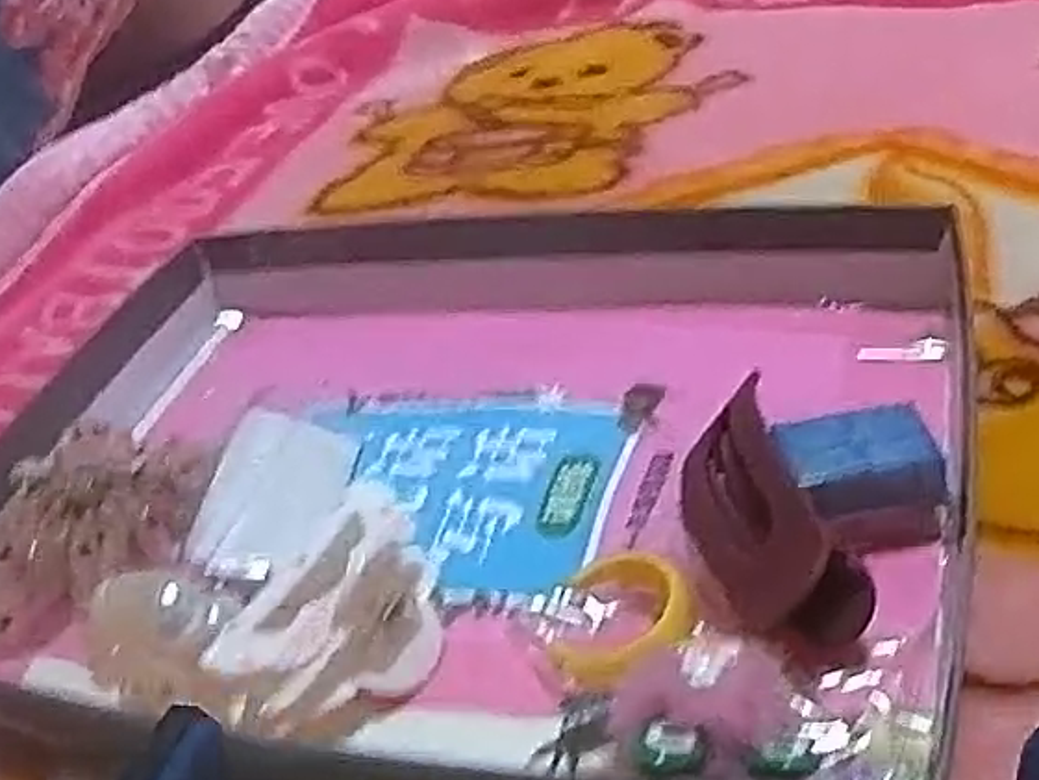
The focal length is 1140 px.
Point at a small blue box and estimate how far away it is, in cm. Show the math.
Location: (867, 471)
Edge pixels: (852, 412), (874, 547)
Apparent size = √((874 − 852)² + (547 − 412)²) = 137 px
Actual size ≈ 3.6 cm
Depth = focal length × actual size ÷ apparent size = 1140 × 3.6 ÷ 137 = 30.0 cm
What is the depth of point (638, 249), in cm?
40.1
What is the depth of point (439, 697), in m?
0.280
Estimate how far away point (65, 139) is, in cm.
58.6
